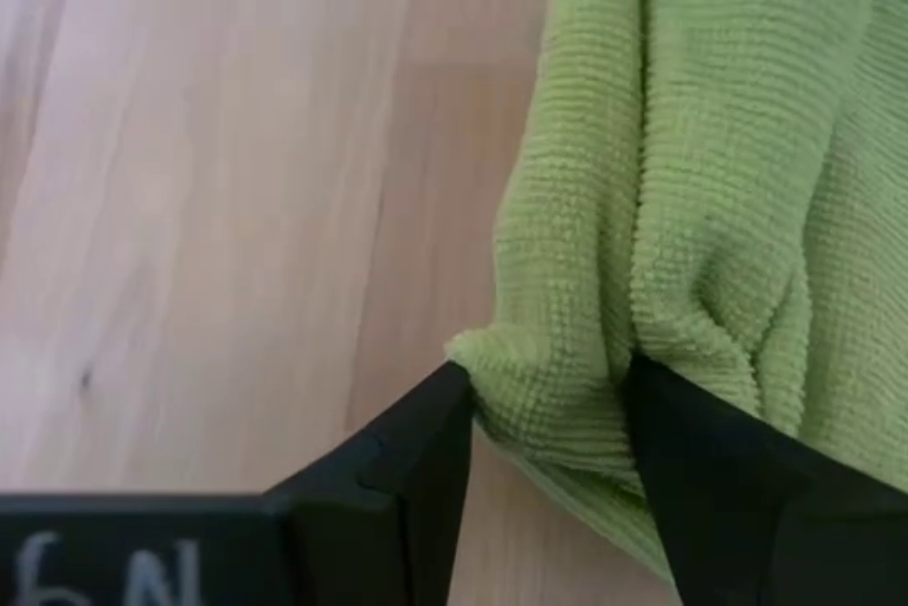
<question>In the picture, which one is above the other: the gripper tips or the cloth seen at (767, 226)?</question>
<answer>the cloth seen at (767, 226)</answer>
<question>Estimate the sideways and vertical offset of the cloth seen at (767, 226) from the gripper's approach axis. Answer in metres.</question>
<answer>right: 0.045 metres / up: 0.032 metres</answer>
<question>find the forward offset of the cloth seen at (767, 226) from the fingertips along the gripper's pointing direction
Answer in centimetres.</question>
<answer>1.3 centimetres</answer>
